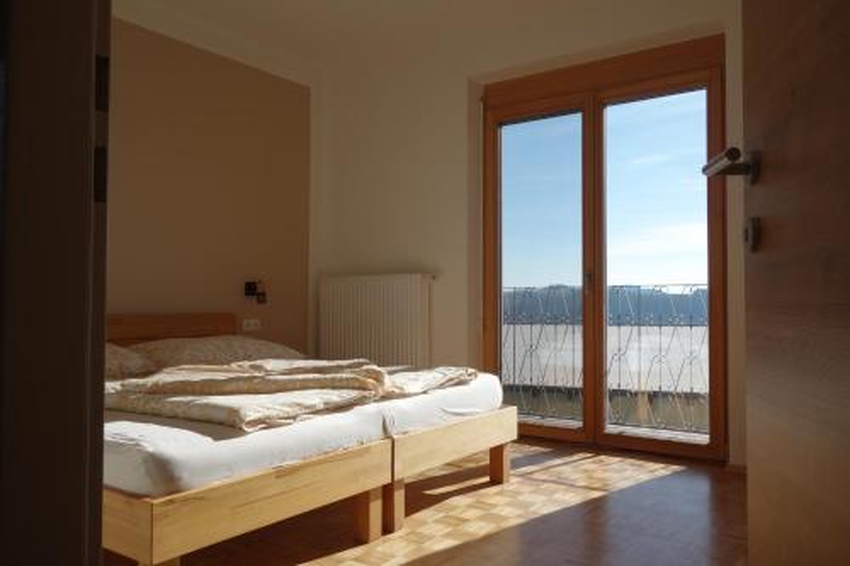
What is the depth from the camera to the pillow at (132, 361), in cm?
322.8
